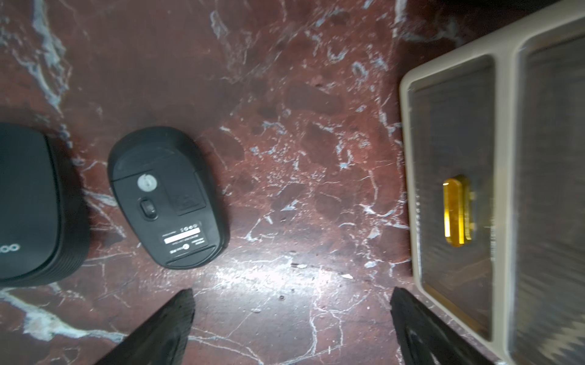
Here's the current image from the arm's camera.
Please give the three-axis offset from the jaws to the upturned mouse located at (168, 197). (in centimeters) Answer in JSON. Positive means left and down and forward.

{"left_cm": 8.1, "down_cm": -2.0, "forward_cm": 5.2}

